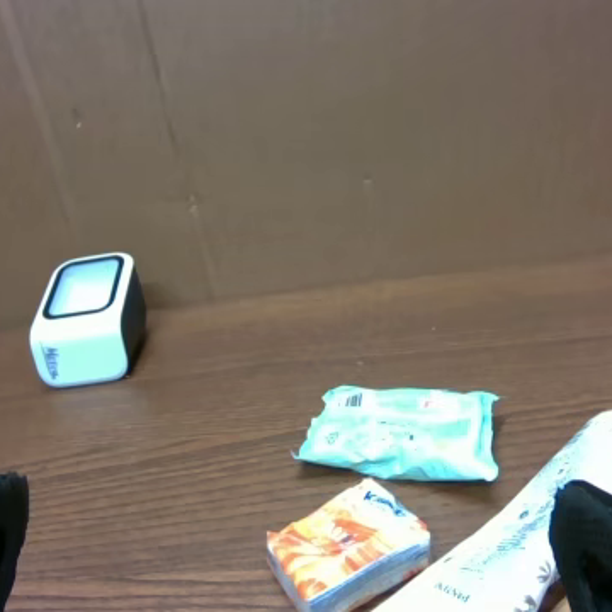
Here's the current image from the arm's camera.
To hide the white barcode scanner, which half of the photo should you cover, the right or left?
left
A person stands across from the camera looking straight at it. To that person, is the white barcode scanner on the left or right side of the teal packet at x=398, y=434?
right
If this image were a map with north pointing down, which of the teal packet at x=398, y=434 or the white barcode scanner would lie further north?
the teal packet
